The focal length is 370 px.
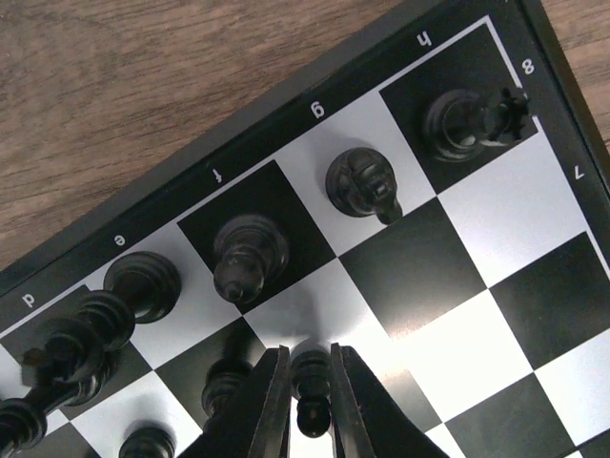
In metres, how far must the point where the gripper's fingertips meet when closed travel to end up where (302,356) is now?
0.008

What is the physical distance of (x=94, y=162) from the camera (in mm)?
113

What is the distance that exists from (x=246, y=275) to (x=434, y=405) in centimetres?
8.0

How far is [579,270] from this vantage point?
4.19 inches

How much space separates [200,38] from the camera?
0.352 feet

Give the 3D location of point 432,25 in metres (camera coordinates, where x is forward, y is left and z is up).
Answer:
(0.092, -0.031, 0.052)

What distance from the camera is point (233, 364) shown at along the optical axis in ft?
0.357

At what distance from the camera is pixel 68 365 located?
0.063 meters

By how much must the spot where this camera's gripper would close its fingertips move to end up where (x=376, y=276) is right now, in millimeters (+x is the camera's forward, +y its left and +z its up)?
(10, -18, 22)

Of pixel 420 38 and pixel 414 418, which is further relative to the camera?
pixel 414 418

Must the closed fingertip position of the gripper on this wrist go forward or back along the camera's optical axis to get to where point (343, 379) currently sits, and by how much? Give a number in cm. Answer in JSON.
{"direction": "back", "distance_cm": 2.3}

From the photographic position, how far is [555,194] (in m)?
0.102

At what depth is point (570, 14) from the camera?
0.355 ft

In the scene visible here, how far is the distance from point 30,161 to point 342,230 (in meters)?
0.097

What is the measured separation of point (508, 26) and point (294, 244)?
78 mm

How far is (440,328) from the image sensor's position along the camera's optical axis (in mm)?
109

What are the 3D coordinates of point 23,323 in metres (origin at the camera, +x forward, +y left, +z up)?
(0.105, 0.081, -0.026)

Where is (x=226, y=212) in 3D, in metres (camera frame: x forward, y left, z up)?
(0.100, 0.022, 0.005)

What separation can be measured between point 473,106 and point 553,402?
0.097 meters

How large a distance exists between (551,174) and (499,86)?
0.092 ft

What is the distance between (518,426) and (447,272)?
0.189 ft

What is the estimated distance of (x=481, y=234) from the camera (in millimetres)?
103

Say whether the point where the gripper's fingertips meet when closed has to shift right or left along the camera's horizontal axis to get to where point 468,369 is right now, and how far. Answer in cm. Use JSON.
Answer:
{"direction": "right", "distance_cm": 4.7}
